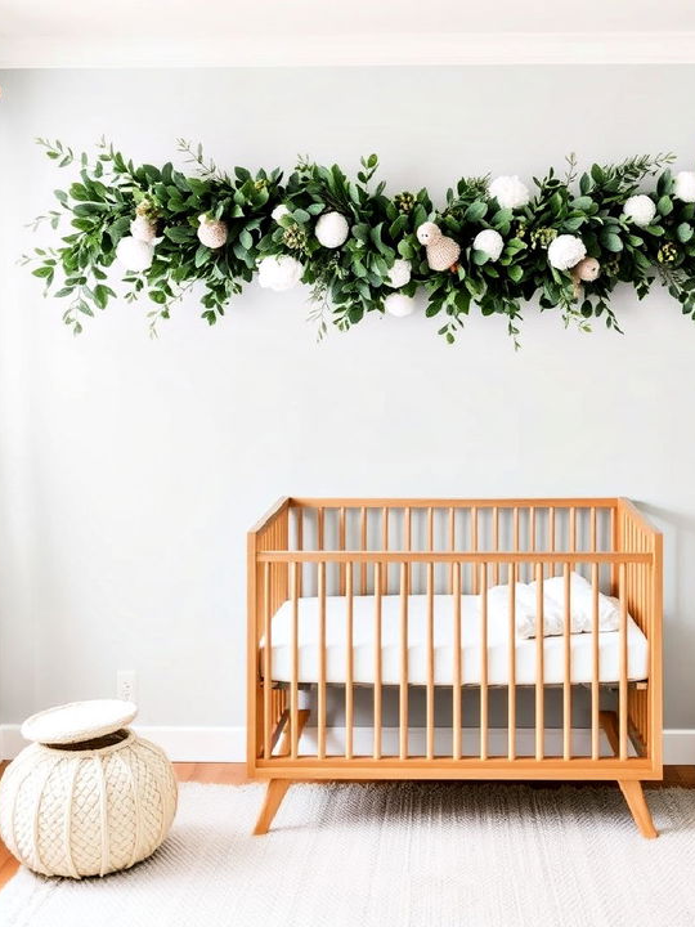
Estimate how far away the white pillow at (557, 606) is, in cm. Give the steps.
Edge pixels: (500, 609), (617, 599)
Real size ~ 32.1 cm
Size in the image = sqrt((617 - 500)**2 + (609 - 599)**2) = 117 px
Focal length ~ 950 px
Depth = focal length * real size / size in the image = 950 * 32.1 / 117 = 260.6 cm
